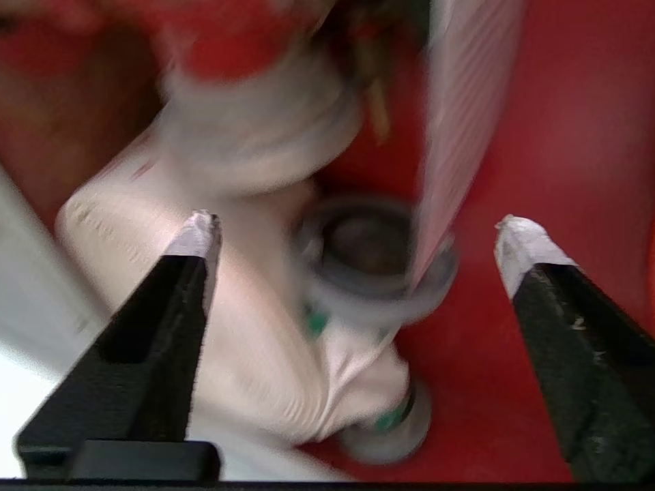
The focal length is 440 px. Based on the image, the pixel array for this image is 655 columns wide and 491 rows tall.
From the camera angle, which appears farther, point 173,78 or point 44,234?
point 44,234

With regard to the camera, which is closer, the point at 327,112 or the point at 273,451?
the point at 327,112

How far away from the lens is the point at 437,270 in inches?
10.59

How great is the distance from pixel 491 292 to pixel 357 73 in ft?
0.659

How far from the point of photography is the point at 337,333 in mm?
300

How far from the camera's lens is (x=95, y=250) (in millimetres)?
306

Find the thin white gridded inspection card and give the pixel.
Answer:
(461,103)

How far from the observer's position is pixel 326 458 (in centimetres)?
39.9

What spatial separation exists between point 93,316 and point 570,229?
0.349 metres

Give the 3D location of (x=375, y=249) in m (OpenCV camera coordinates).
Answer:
(0.031, 0.002, 0.286)

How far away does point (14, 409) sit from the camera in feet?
1.706

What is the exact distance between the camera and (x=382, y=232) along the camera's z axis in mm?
294

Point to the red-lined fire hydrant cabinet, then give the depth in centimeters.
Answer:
[542, 136], 24.5 centimeters

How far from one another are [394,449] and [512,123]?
0.987 ft

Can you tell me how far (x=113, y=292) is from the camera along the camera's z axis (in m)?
0.338

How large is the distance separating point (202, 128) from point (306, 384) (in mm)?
200

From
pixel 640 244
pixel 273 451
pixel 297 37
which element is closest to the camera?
pixel 297 37

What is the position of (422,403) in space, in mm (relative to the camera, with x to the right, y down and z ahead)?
(92, 151, 427)

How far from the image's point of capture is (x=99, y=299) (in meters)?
0.349
